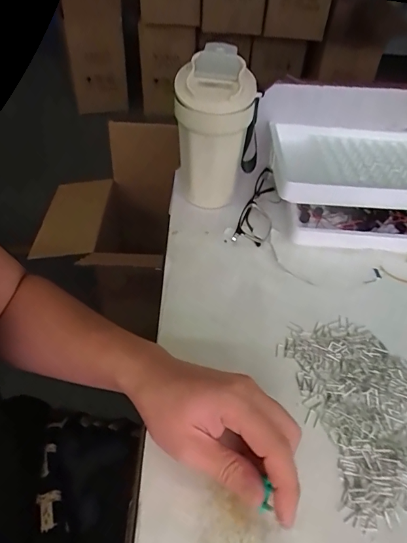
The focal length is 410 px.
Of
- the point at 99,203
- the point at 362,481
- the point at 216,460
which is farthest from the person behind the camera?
the point at 99,203

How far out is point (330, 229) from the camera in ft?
1.567

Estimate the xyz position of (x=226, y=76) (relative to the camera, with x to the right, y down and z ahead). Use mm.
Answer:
(24, -204, 432)

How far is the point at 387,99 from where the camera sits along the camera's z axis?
563mm

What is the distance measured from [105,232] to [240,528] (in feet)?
2.997

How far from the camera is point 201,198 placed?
20.28 inches

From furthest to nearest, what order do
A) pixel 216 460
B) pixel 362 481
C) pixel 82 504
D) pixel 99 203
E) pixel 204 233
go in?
pixel 99 203, pixel 204 233, pixel 82 504, pixel 362 481, pixel 216 460

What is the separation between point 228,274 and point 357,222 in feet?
0.545

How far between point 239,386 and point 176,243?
240 millimetres

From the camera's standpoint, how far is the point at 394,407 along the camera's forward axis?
35.7 centimetres

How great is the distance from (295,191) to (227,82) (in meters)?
0.135

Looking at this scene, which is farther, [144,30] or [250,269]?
[144,30]

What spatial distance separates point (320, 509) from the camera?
0.975 ft

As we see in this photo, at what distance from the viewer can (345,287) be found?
45.4 centimetres

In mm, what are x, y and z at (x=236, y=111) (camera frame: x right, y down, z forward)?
(36, -172, 445)

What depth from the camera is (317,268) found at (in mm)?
466

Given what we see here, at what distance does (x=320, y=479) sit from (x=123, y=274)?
699 mm

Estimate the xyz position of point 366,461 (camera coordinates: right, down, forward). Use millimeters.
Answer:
(128, 149, 325)

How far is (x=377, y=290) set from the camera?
0.457 metres

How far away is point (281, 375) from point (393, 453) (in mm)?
106

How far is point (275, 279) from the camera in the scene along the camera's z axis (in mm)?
453

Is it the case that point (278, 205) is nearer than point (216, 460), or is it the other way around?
point (216, 460)

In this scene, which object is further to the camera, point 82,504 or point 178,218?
point 178,218
